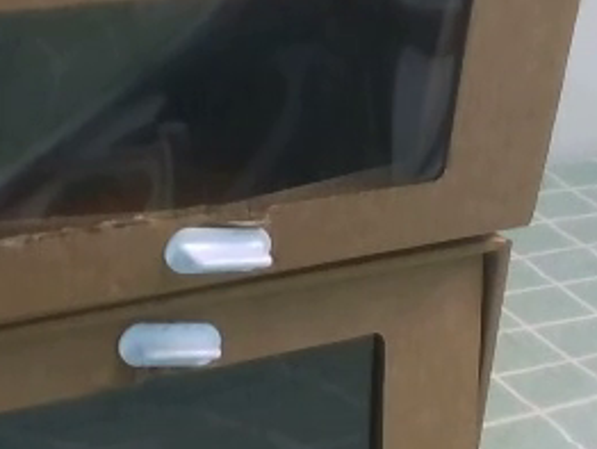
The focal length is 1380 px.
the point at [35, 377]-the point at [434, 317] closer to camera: the point at [35, 377]
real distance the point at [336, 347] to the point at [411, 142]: 8.7 centimeters
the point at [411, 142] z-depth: 48.5 centimeters
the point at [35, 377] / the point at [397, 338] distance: 14.4 centimeters
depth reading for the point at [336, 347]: 52.2 centimeters
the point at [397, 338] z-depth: 53.0 centimeters
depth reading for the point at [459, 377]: 55.3 centimeters
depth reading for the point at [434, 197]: 50.0 centimeters
